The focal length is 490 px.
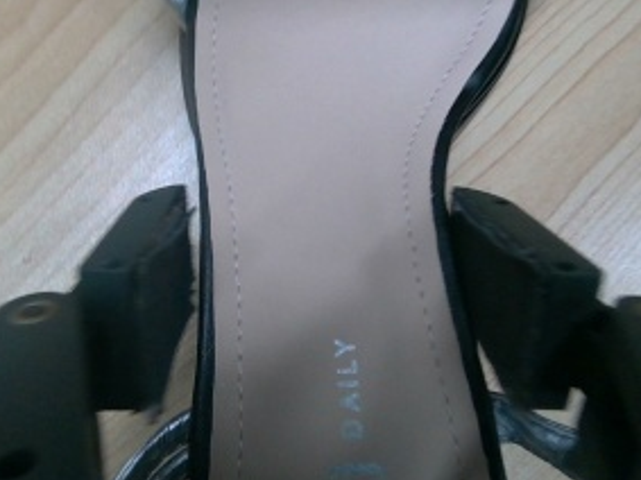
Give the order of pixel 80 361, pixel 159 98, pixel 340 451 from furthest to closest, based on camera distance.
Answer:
1. pixel 159 98
2. pixel 340 451
3. pixel 80 361

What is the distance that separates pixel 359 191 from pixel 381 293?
21mm

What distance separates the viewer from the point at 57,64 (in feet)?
0.40

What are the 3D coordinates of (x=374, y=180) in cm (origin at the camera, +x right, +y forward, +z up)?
(1.1, 9.8, 1.2)

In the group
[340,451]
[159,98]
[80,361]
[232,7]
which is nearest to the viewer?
[80,361]

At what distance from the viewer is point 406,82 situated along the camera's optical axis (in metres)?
0.10

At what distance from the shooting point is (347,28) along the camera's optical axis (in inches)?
4.12

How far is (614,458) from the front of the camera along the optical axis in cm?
6.6

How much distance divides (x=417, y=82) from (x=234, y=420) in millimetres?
76

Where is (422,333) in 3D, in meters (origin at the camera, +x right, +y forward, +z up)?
(0.018, 0.089, -0.017)

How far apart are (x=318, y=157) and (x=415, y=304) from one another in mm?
34

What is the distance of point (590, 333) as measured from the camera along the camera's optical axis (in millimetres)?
75

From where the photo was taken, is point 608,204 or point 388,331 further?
point 608,204

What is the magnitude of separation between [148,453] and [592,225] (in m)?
0.12

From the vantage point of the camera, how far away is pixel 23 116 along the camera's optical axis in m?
0.12

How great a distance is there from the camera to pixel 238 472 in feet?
0.26

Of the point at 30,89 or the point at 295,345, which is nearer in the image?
the point at 295,345

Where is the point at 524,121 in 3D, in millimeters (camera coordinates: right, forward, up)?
(54, 134, 32)

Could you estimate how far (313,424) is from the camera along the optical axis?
3.21 inches

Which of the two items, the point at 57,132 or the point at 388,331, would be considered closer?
the point at 388,331

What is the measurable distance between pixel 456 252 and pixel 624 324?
1.24 inches

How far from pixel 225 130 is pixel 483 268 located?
0.06 meters

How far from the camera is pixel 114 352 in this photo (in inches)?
2.89
